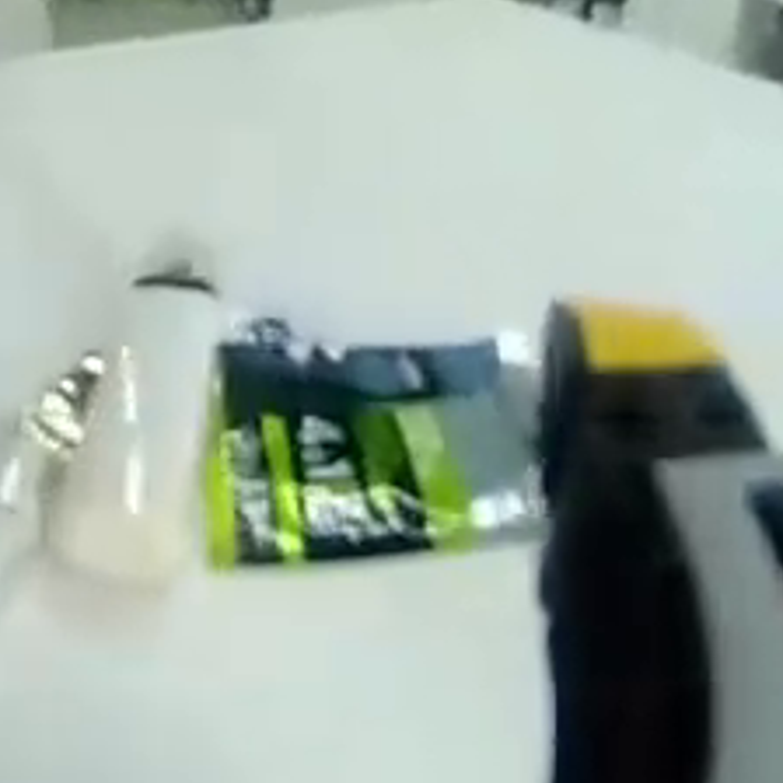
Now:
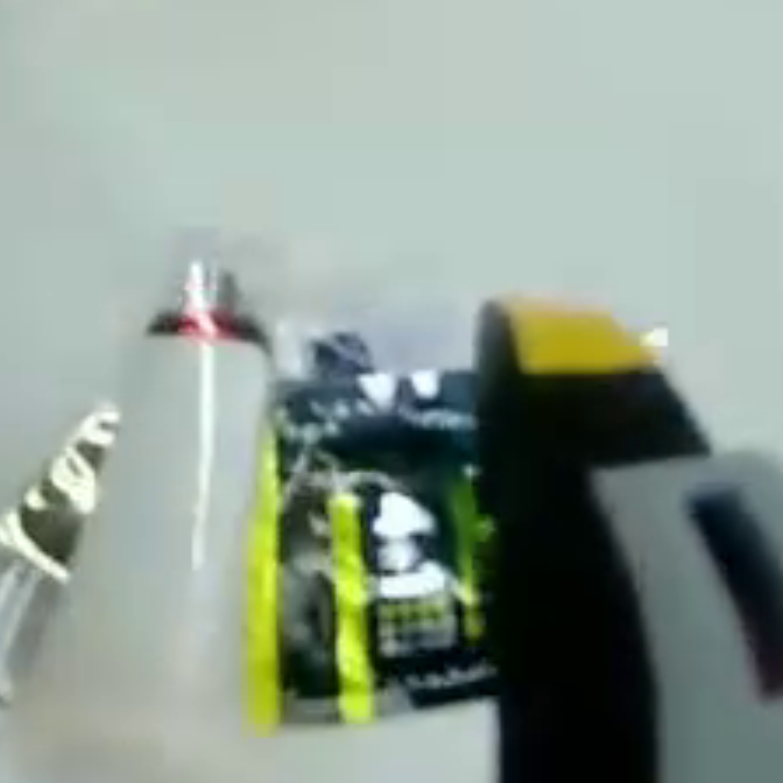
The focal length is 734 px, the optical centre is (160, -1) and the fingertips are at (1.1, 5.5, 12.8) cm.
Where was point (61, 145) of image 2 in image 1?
[38, 191]
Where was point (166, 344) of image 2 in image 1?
[155, 300]
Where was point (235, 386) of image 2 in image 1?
[199, 340]
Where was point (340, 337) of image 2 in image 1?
[269, 321]
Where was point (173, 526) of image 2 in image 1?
[149, 427]
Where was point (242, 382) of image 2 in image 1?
[203, 338]
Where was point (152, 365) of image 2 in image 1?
[135, 320]
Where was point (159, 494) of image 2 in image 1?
[138, 405]
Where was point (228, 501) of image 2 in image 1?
[188, 415]
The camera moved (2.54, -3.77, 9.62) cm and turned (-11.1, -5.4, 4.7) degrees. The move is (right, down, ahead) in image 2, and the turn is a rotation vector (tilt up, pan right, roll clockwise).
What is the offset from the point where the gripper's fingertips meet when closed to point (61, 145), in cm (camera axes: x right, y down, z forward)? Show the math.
Match in image 1: (38, 191)
Lens distortion: small
With the camera's turn undone = (38, 191) rotated by (11.1, 5.4, -4.7) degrees = (121, 50)
Parallax in y = 50 - 145 = -95 px
Pixels from centre = 50 - (-1) = 51 px
Depth = (focal length * move down - pixels from centre * move ahead) / parallax = (734 * (-3.77) - 51 * 9.62) / (-95) = (-2767.18 - 490.62) / (-95) = -3257.8 / (-95) = 34.3 cm
Right of the camera = (x - centre x) * depth / focal length = (61 - 160) * 34.3 / 734 = -4.6 cm
Down from the camera = (y - centre y) * depth / focal length = (145 - (-1)) * 34.3 / 734 = 6.8 cm
Offset = (right, down, depth) - fingertips = (-4.6, 6.8, 34.3) - (1.1, 5.5, 12.8) = (-5.7, 1.3, 21.5) cm
Would closing now pinch that exact spot? no
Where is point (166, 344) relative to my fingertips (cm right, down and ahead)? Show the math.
Match in image 1: (155, 300)
Lens distortion: significant, but it mostly cancels in the depth
With the camera's turn undone = (155, 300) rotated by (11.1, 5.4, -4.7) degrees = (241, 142)
Parallax in y = 142 - 344 = -202 px
Pixels from centre = 142 - (-1) = 143 px
Depth = (focal length * move down - pixels from centre * move ahead) / parallax = (734 * (-3.77) - 143 * 9.62) / (-202) = (-2767.18 - 1375.66) / (-202) = -4142.84 / (-202) = 20.5 cm
Right of the camera: about 0.2 cm
Down from the camera: about 10.5 cm
Offset = (right, down, depth) - fingertips = (0.2, 10.5, 20.5) - (1.1, 5.5, 12.8) = (-0.9, 5.0, 7.7) cm
Would closing now pinch that exact spot? no
